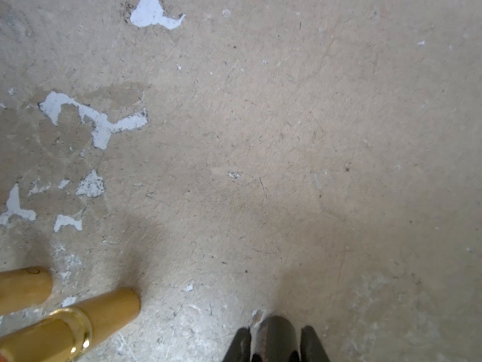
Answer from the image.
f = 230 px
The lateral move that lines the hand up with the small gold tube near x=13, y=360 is 7.7 cm left.
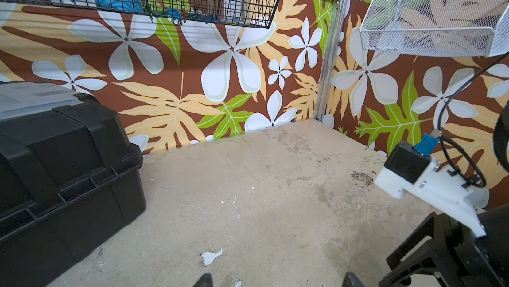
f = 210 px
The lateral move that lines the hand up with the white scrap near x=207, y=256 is 11.0 cm left.
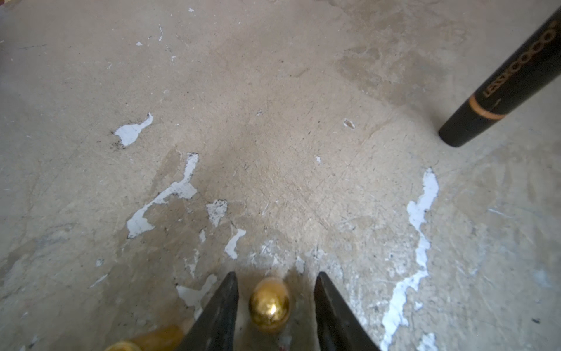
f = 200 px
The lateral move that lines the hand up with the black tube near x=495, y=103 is 11.7 cm right.
